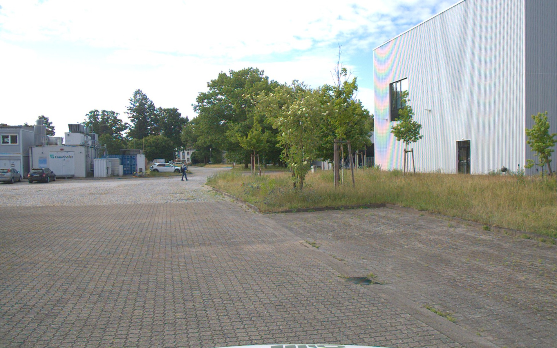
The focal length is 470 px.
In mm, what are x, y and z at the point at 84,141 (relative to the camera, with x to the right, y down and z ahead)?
(-24306, -3502, 57421)

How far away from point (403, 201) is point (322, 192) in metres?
2.77

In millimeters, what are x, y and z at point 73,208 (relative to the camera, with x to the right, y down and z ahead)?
(-7668, 1309, 17176)

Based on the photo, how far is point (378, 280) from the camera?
262 inches

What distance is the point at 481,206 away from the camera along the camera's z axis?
12878 mm

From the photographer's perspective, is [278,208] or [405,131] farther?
[405,131]

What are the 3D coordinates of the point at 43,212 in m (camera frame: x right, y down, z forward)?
(-8.14, 1.34, 15.91)

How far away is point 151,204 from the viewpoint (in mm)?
18470

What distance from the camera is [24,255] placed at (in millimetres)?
8552

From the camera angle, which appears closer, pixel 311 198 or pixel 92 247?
pixel 92 247

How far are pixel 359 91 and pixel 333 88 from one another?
100cm

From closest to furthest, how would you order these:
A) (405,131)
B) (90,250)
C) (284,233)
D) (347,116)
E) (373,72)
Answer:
1. (90,250)
2. (284,233)
3. (347,116)
4. (405,131)
5. (373,72)

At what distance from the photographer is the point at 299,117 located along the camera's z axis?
49.3 ft

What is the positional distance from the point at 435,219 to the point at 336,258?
515cm

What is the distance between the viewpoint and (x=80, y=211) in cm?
1602

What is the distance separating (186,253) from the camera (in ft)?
29.0

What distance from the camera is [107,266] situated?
7.63 m

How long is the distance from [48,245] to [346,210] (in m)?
8.70

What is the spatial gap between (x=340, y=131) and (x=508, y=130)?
907 inches

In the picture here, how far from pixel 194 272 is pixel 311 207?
8084mm

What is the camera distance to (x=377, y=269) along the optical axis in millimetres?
7403

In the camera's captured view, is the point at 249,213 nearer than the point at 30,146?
Yes

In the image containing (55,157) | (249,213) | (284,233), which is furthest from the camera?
(55,157)
